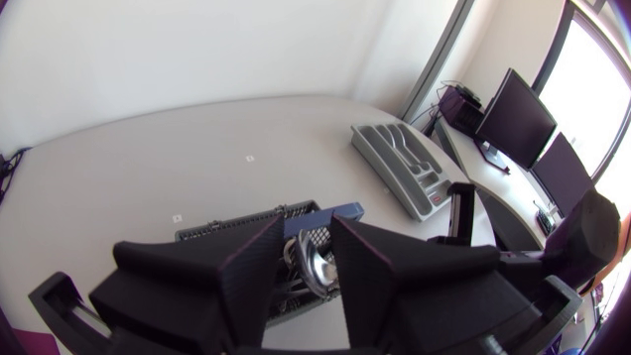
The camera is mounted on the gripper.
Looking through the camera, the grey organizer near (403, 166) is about 0.628 m away.
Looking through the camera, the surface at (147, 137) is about 0.461 m away.
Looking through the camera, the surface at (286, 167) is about 0.556 m away.
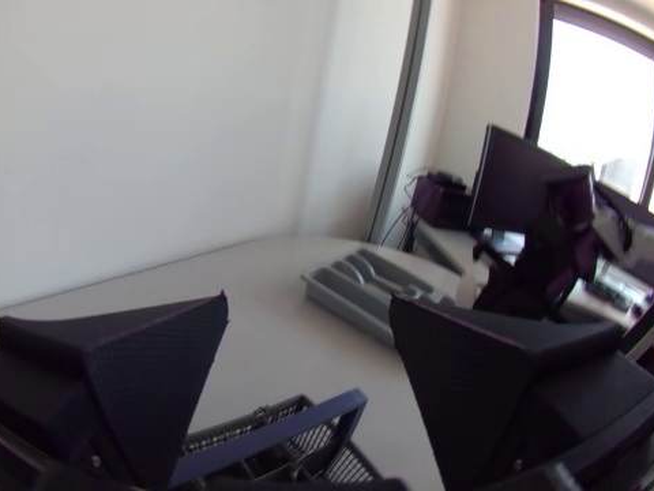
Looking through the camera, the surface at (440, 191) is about 1.381 m away.
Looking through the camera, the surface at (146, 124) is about 0.547 m away.
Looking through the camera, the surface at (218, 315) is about 0.090 m away.
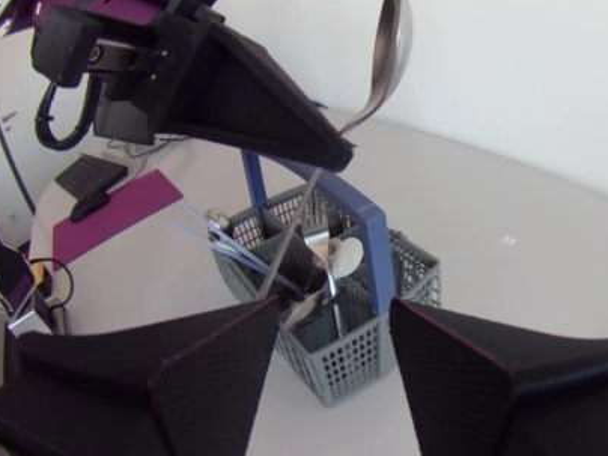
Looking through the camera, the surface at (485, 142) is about 0.692 m away.
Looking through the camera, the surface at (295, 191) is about 0.440 m away.
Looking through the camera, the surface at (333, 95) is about 1.034 m away.
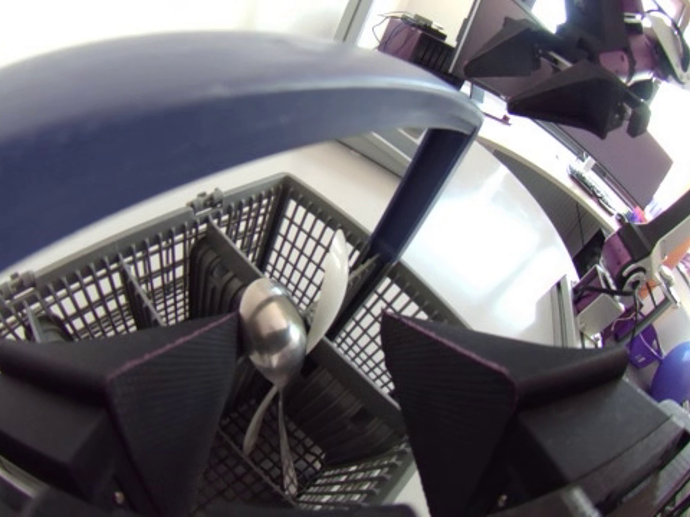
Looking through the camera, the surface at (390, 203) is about 0.148 m away.
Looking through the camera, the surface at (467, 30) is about 0.916 m away.
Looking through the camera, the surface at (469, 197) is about 0.553 m away.
